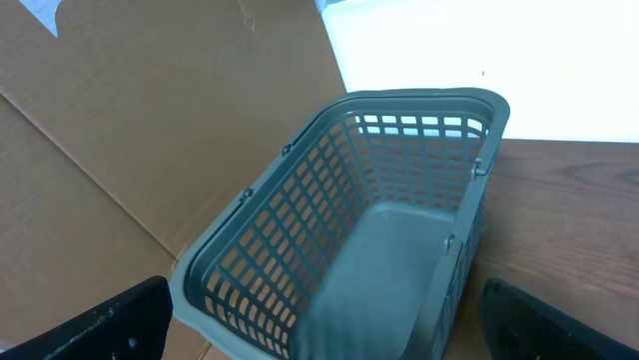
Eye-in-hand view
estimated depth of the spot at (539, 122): 27 in.
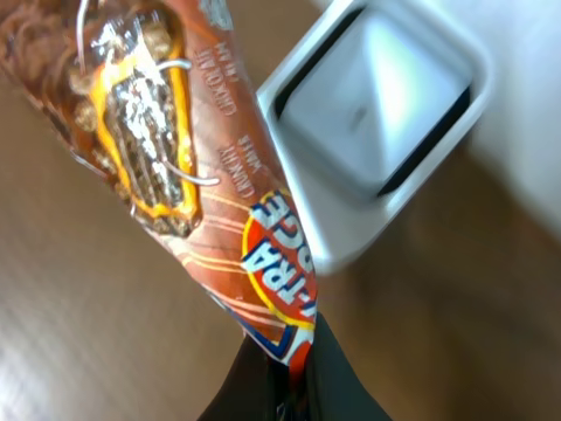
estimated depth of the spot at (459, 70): 7 in.
